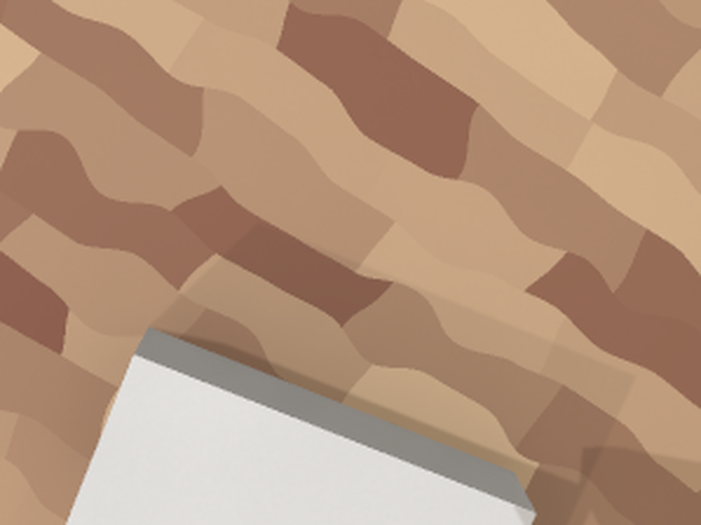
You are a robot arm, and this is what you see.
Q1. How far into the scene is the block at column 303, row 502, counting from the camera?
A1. 211 mm

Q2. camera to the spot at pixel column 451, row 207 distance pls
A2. 227 mm

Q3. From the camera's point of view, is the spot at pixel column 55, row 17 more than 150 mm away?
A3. yes

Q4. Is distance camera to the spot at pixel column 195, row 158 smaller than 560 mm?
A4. yes

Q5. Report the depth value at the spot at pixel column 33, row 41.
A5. 219 mm

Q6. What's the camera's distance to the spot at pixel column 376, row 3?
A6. 221 mm

